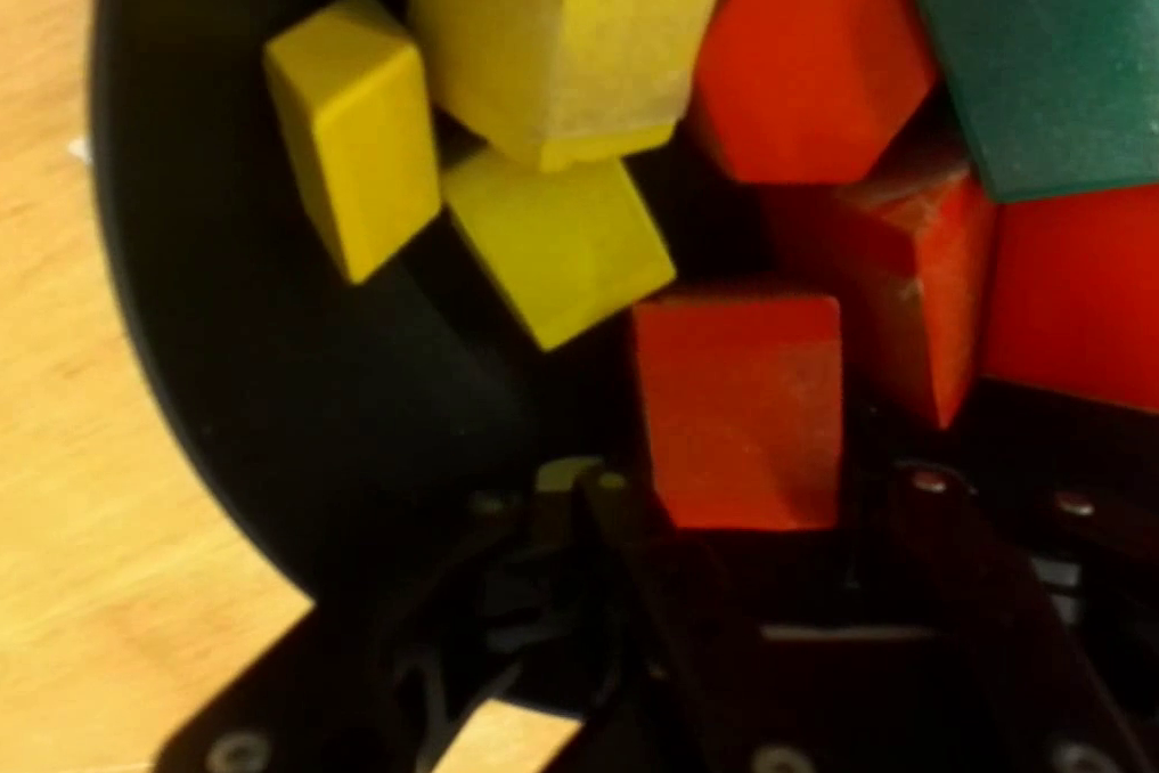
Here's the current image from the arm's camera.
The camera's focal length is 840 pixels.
In this photo, would you say the green block located at 1068,76 is down or up from the red block located at 740,412? -> up
To bring the red block located at 740,412 to the green block located at 1068,76, is the motion to the right or to the left in the image? -> right
Is the red block located at 740,412 too wide to fit in a gripper that opens to 1.4 cm? -> yep
